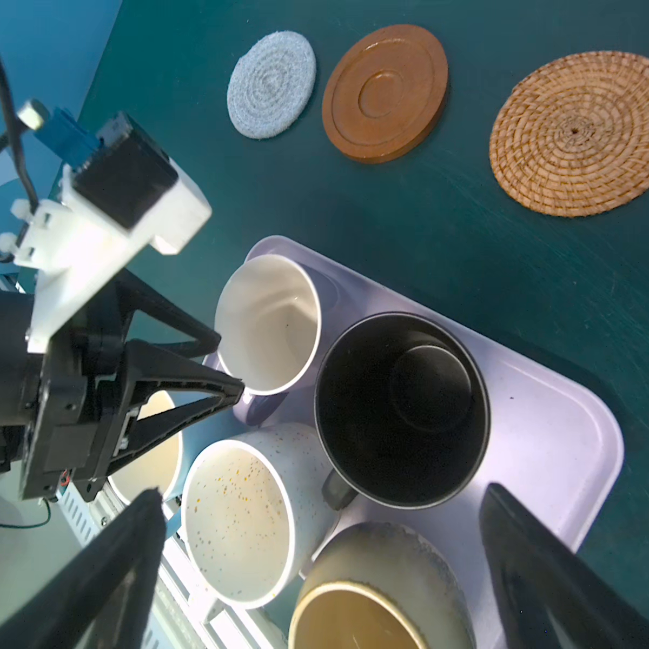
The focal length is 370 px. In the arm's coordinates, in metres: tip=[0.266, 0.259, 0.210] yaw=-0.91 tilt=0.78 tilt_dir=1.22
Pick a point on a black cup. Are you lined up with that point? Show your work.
Black cup: pixel (403, 413)
Where the gripper would land if lowered straight down: (432, 416)
Offset right in the image ≈ -0.021 m
Offset up in the image ≈ 0.001 m
Image right, in the arm's axes = (cos(yaw), sin(yaw)) = (cos(-0.91), sin(-0.91)) = (0.614, -0.790)
Image up, in the arm's axes = (-sin(yaw), cos(yaw)) = (0.790, 0.614)
Move = offset right · image right + offset up · image up = -0.021 · (0.614, -0.790) + 0.001 · (0.790, 0.614) = (-0.012, 0.017) m
Target = tip + move = (0.266, 0.259) + (-0.012, 0.017) = (0.254, 0.276) m
Length of the move = √((-0.012)² + 0.017²) = 0.021 m
Lined up (within 0.02 m)? 0.021 ≥ 0.02, so no
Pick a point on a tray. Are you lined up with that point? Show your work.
Tray: pixel (554, 456)
Where the gripper would land if lowered straight down: (432, 416)
Offset right in the image ≈ 0.072 m
Offset up in the image ≈ -0.021 m
Image right, in the arm's axes = (cos(yaw), sin(yaw)) = (cos(-0.91), sin(-0.91)) = (0.614, -0.790)
Image up, in the arm's axes = (-sin(yaw), cos(yaw)) = (0.790, 0.614)
Move = offset right · image right + offset up · image up = 0.072 · (0.614, -0.790) + (-0.021) · (0.790, 0.614) = (0.028, -0.070) m
Target = tip + move = (0.266, 0.259) + (0.028, -0.070) = (0.294, 0.189) m
Length of the move = √(0.028² + (-0.070)²) = 0.075 m
Lined up (within 0.02 m)? 0.075 ≥ 0.02, so no
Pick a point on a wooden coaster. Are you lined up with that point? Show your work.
Wooden coaster: pixel (590, 125)
Where the gripper would land if lowered straight down: (432, 416)
Offset right in the image ≈ 0.113 m
Offset up in the image ≈ 0.179 m
Image right, in the arm's axes = (cos(yaw), sin(yaw)) = (cos(-0.91), sin(-0.91)) = (0.614, -0.790)
Image up, in the arm's axes = (-sin(yaw), cos(yaw)) = (0.790, 0.614)
Move = offset right · image right + offset up · image up = 0.113 · (0.614, -0.790) + 0.179 · (0.790, 0.614) = (0.211, 0.021) m
Target = tip + move = (0.266, 0.259) + (0.211, 0.021) = (0.477, 0.280) m
Length of the move = √(0.211² + 0.021²) = 0.212 m
Lined up (within 0.02 m)? 0.212 ≥ 0.02, so no
